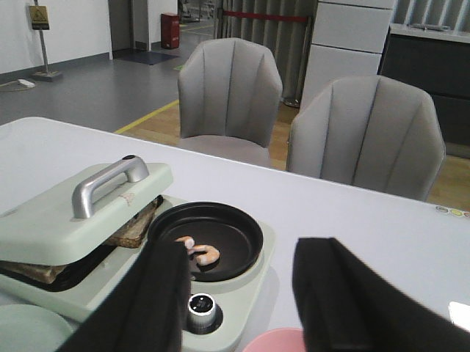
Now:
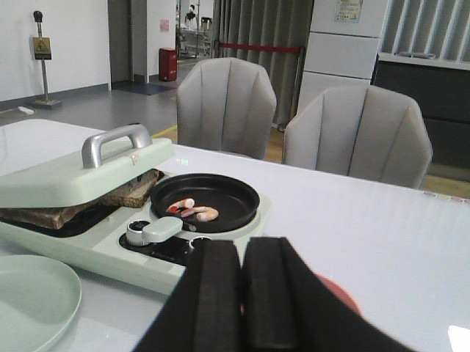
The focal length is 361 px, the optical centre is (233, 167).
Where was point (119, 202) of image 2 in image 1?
[115, 243]
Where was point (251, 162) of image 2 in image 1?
[254, 169]
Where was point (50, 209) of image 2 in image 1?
[41, 265]
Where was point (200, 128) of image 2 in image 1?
[203, 114]
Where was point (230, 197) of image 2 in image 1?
[232, 229]
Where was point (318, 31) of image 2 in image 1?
[327, 1]
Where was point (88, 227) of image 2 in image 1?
[82, 278]
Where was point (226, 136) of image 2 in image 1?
[230, 121]
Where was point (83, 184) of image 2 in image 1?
[73, 242]
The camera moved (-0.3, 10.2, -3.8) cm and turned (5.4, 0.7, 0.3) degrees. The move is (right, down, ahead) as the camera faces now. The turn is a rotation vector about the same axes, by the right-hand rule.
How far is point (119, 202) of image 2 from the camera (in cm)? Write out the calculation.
Same point in image 1: (115, 243)
Lens distortion: small
Corrected for the turn = (115, 243) rotated by (-5.4, -0.7, -0.3) degrees = (108, 280)
Parallax in y = 280 − 202 = 78 px
Pixels from centre = 280 − 167 = 113 px
Depth = (focal length × move down − pixels from centre × move ahead) ÷ parallax = (361 × 10.2 − 113 × (-3.8)) ÷ 78 = (3682.2 − (-429.4)) ÷ 78 = 4111.6 ÷ 78 = 52.7 cm
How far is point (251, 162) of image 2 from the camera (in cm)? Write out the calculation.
Same point in image 1: (254, 169)
Lens distortion: small
Corrected for the turn = (254, 169) rotated by (-5.4, -0.7, -0.3) degrees = (250, 203)
Parallax in y = 203 − 162 = 41 px
Pixels from centre = 203 − 167 = 36 px
Depth = (focal length × move down − pixels from centre × move ahead) ÷ parallax = (361 × 10.2 − 36 × (-3.8)) ÷ 41 = (3682.2 − (-136.8)) ÷ 41 = 3819 ÷ 41 = 93.1 cm
